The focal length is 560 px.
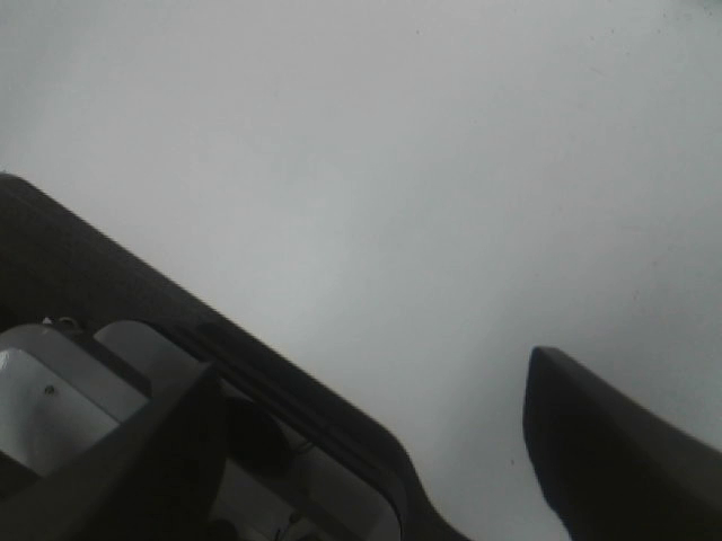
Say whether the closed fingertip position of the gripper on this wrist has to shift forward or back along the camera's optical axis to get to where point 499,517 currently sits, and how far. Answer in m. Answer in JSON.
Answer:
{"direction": "back", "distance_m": 0.056}

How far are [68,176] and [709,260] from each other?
0.410 meters

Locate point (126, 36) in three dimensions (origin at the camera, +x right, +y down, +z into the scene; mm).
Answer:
(-166, -151, 403)

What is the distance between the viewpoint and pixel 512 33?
357mm

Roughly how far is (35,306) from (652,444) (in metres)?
1.316

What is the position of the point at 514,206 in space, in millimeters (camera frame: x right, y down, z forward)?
(93, -26, 340)

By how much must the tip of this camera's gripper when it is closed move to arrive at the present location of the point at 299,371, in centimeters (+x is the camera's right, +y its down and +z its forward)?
(-3.8, 4.5, 23.0)

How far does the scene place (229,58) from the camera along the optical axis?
15.29 inches

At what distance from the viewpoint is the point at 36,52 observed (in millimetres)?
413

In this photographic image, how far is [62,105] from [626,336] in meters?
0.400

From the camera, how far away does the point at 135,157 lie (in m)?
0.389

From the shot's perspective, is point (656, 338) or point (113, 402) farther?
point (113, 402)

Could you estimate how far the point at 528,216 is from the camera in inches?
13.31

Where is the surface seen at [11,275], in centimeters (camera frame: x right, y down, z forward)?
(-73.8, 5.6, 120.5)

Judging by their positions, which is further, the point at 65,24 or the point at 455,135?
the point at 65,24

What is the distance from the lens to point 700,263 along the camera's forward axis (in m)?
0.320

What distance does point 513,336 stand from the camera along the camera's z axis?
33.1 centimetres

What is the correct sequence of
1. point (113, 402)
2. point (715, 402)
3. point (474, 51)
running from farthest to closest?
point (113, 402)
point (474, 51)
point (715, 402)

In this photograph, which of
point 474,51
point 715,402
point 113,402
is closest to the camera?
point 715,402

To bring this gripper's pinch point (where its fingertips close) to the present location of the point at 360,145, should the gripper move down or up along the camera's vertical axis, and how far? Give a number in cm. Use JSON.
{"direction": "up", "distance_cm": 9.8}

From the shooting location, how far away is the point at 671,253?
32.3cm

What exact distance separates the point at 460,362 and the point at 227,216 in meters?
0.176

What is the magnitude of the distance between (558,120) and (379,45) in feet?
0.407

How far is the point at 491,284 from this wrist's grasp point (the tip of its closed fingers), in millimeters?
230

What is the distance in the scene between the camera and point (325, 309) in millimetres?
353

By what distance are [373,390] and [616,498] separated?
40mm

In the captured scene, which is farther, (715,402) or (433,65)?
(433,65)
